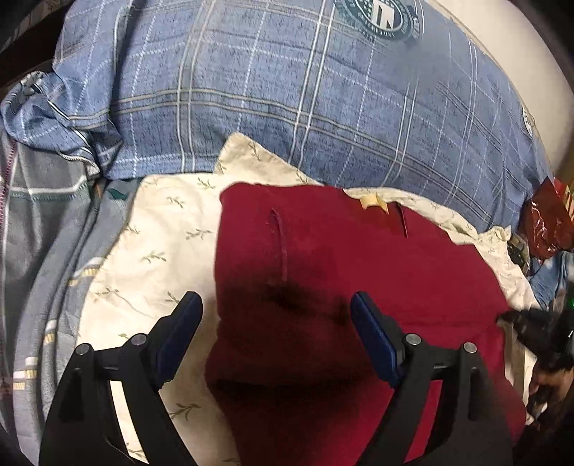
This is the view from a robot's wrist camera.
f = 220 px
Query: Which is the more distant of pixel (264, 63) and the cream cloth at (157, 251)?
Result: pixel (264, 63)
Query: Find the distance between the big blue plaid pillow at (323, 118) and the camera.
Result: 24.3 centimetres
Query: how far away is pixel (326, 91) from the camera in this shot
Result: 22.8 centimetres
